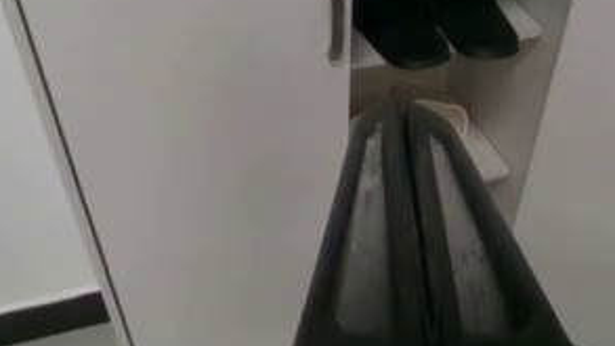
Depth check: is the point at <43, 156> in front of the point at <133, 9> from the camera's point of view? No
For the log: distance between the point at <43, 156> and the point at <93, 19>? Approximately 0.423 meters.
which is deeper the point at <93, 19> or the point at <252, 131> The point at <252, 131> is further.
